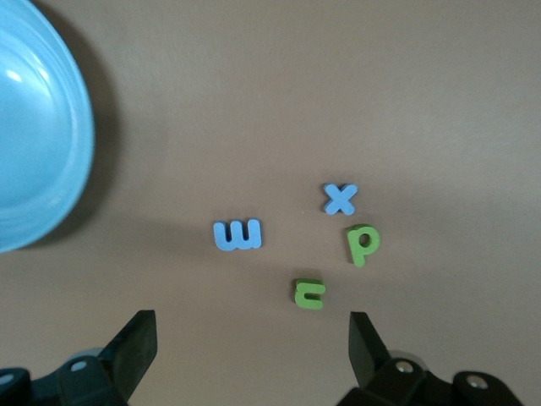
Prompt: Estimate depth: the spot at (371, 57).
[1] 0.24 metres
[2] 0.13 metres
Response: 1

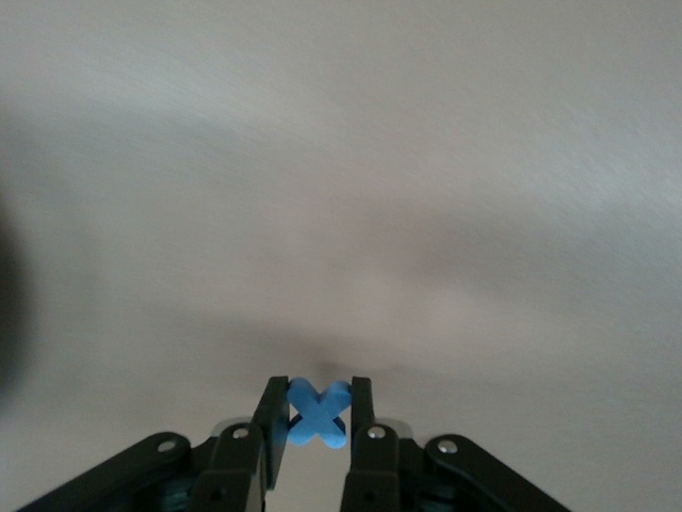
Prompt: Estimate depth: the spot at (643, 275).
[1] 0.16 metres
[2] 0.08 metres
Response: 1

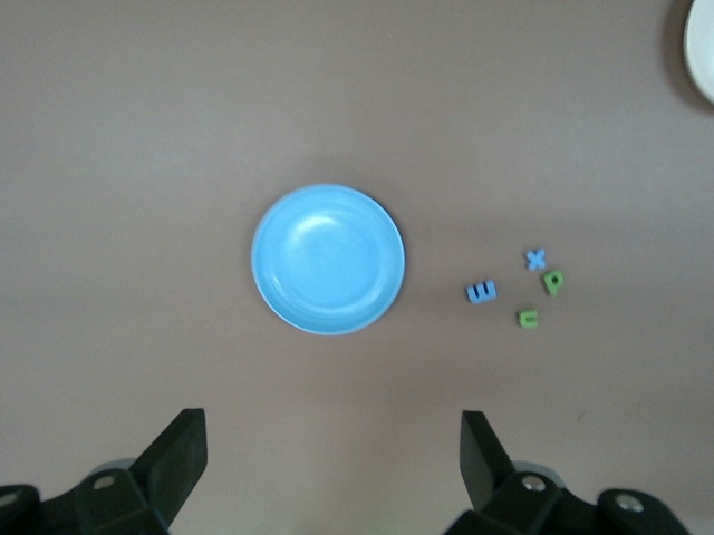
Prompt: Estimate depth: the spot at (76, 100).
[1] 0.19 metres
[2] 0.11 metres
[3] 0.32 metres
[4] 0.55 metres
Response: 4

